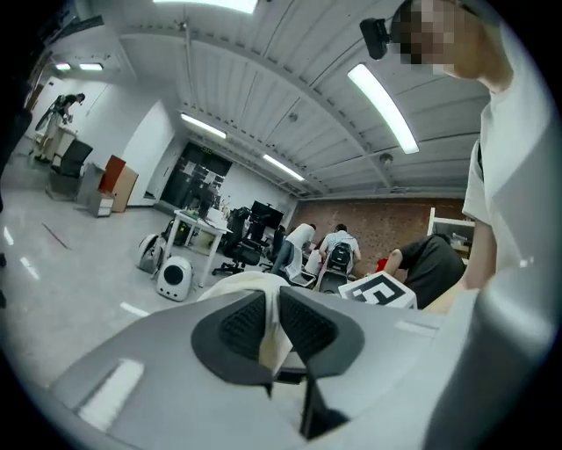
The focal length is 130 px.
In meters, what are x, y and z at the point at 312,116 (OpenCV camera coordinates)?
(0.577, -1.703, 1.767)

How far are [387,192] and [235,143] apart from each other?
164.56 inches

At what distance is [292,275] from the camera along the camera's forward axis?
2.086 metres

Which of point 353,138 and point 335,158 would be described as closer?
point 353,138

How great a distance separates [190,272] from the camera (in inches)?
42.16

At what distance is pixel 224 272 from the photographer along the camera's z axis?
2.089 metres

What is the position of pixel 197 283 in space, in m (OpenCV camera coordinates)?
(-0.996, 0.777, 1.431)

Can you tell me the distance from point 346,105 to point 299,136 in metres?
1.187

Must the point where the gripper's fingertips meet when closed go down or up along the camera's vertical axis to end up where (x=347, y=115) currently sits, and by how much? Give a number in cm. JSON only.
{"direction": "up", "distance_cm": 157.3}

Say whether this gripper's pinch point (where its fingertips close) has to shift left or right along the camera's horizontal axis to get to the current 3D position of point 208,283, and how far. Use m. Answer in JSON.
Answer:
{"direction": "left", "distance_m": 0.908}

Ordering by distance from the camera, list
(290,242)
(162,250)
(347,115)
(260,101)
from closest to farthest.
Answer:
(162,250) → (347,115) → (260,101) → (290,242)

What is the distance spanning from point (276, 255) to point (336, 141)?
8.579ft

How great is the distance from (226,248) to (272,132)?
2536 mm

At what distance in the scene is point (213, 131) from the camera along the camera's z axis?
2.473 metres

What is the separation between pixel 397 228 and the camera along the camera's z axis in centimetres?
199.3

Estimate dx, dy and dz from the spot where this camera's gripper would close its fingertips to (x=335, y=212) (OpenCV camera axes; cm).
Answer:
(166.0, -32.6, 347.1)

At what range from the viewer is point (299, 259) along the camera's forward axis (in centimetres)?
213.9

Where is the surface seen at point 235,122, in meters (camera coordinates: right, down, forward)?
(-0.956, -2.339, 2.619)

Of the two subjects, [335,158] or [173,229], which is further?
[335,158]

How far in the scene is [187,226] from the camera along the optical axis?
2298mm

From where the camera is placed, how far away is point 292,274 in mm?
2106

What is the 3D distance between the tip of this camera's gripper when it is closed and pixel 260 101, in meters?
2.752

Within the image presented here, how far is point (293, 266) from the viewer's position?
2.269 metres

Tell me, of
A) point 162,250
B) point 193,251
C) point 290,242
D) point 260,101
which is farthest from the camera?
point 290,242

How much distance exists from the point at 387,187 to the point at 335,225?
1.590 metres

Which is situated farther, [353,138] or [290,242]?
[290,242]

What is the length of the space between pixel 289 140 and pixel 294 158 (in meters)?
0.683
